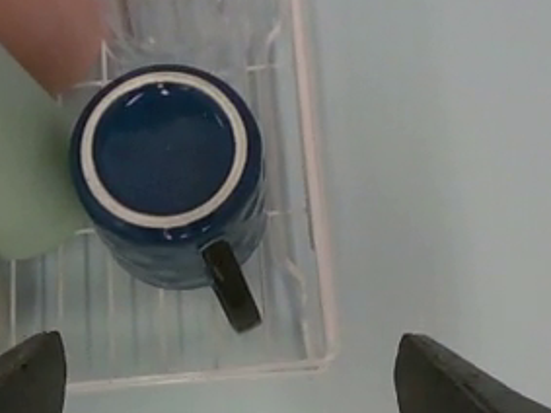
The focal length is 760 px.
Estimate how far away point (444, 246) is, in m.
0.429
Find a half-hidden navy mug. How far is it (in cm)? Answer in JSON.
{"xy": [168, 150], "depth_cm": 32.0}
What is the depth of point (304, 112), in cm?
36.6
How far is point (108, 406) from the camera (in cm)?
42.0
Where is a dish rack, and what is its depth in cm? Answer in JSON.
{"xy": [133, 332], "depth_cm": 42.8}
